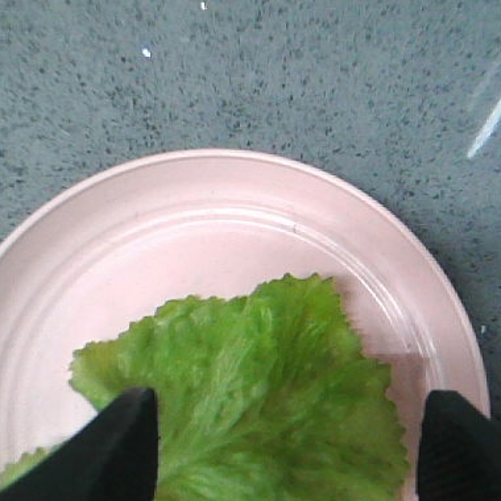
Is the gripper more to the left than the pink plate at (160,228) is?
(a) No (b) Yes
a

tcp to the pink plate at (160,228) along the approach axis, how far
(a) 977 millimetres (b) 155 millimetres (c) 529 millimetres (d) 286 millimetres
b

